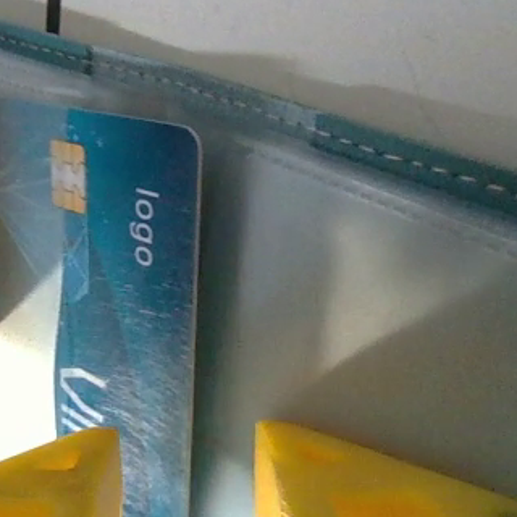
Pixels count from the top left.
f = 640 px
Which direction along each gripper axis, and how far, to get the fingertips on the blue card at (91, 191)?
0.015 m left; 0.031 m up; 0.027 m forward
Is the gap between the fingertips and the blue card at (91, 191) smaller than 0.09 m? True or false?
true
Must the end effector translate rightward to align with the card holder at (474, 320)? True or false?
true
